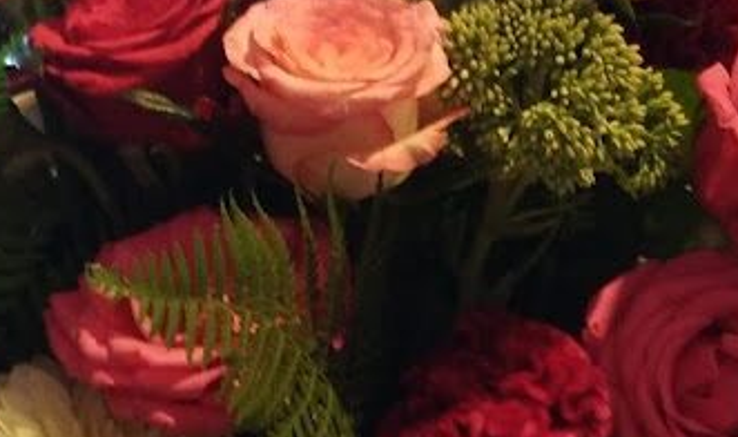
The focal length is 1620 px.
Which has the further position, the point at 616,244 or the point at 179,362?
the point at 616,244

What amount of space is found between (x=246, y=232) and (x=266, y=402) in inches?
2.0

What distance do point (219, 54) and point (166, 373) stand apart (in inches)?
4.3

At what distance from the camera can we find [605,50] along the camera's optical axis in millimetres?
511

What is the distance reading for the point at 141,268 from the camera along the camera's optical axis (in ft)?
1.58

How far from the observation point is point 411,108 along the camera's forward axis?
505mm

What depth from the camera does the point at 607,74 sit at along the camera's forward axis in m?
0.51

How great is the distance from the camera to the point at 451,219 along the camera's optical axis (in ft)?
1.82

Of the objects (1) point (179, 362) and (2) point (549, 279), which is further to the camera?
(2) point (549, 279)

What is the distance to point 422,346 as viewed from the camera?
1.85ft

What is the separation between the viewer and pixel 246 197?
55 centimetres

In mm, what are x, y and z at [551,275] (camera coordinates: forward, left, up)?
(586, -66, -21)

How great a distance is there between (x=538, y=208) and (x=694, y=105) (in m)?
0.06

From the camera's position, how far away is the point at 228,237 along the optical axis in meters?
0.49

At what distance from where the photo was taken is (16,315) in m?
0.57

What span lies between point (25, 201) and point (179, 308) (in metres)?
0.11

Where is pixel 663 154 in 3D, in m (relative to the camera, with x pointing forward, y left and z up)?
(0.53, -0.10, 0.02)

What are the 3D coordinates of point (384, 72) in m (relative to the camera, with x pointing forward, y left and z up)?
(0.49, 0.00, 0.04)

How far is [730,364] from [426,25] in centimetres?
15

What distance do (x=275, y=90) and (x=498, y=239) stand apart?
0.38 ft
